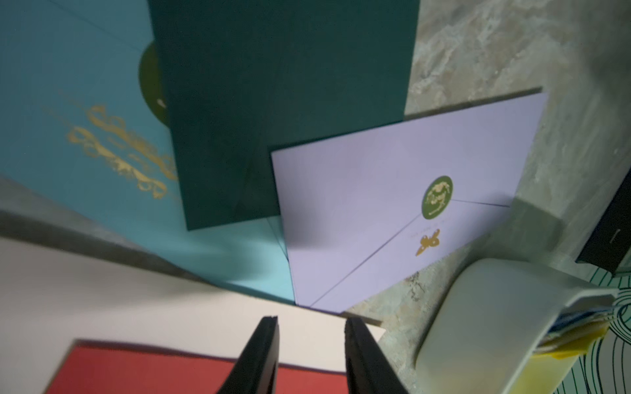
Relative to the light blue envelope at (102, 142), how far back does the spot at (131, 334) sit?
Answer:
Around 26 millimeters
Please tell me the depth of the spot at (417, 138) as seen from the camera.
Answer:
Around 130 millimeters
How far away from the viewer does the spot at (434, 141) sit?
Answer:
Around 137 millimeters
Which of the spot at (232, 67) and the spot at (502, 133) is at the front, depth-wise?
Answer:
The spot at (232, 67)
